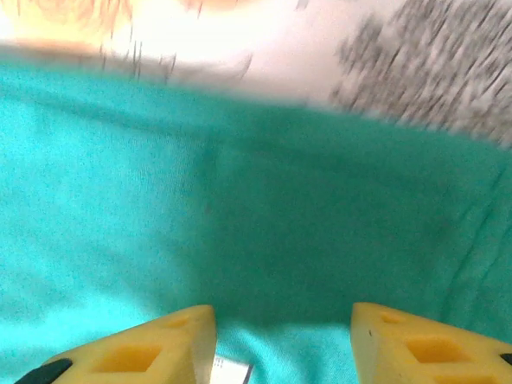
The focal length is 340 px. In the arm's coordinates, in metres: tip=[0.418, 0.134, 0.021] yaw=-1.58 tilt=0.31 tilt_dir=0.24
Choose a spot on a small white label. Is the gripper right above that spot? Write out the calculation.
Small white label: pixel (229, 377)
Spot straight below the gripper: (284, 309)
Offset right in the image: about -0.018 m
Offset up in the image: about -0.023 m
Image right, in the arm's axes = (cos(yaw), sin(yaw)) = (cos(-1.58), sin(-1.58)) = (-0.009, -1.000)
Image up, in the arm's axes = (-sin(yaw), cos(yaw)) = (1.000, -0.009)
Move = offset right * image right + offset up * image up = -0.018 * (-0.009, -1.000) + (-0.023) * (1.000, -0.009) = (-0.023, 0.018) m
Target = tip + move = (0.418, 0.134) + (-0.023, 0.018) = (0.395, 0.152) m
Length of the move = sqrt((-0.023)^2 + 0.018^2) = 0.029 m
Lined up (within 0.02 m)? 0.029 >= 0.02, so no
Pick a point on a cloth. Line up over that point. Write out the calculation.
Cloth: pixel (285, 234)
Spot straight below the gripper: (284, 309)
Offset right in the image: about 0.001 m
Offset up in the image: about 0.023 m
Image right, in the arm's axes = (cos(yaw), sin(yaw)) = (cos(-1.58), sin(-1.58)) = (-0.009, -1.000)
Image up, in the arm's axes = (-sin(yaw), cos(yaw)) = (1.000, -0.009)
Move = offset right * image right + offset up * image up = 0.001 * (-0.009, -1.000) + 0.023 * (1.000, -0.009) = (0.023, -0.001) m
Target = tip + move = (0.418, 0.134) + (0.023, -0.001) = (0.441, 0.133) m
Length of the move = sqrt(0.023^2 + (-0.001)^2) = 0.023 m
Lined up before the move (within 0.02 m)? 0.023 >= 0.02, so no
